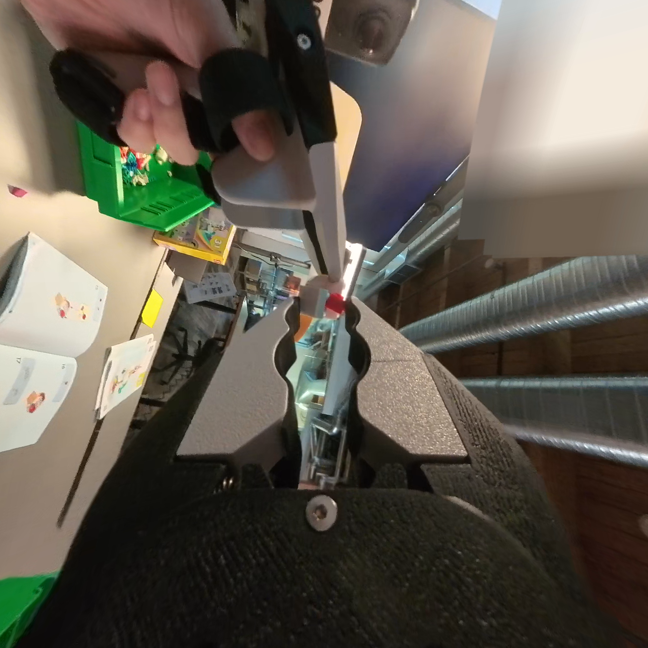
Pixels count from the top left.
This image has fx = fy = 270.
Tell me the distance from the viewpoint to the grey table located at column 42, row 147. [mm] It's about 289 mm away.
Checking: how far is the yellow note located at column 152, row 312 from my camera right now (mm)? Roughly 655 mm.
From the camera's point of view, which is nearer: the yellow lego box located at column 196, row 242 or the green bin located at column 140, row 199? The green bin is nearer the lens.
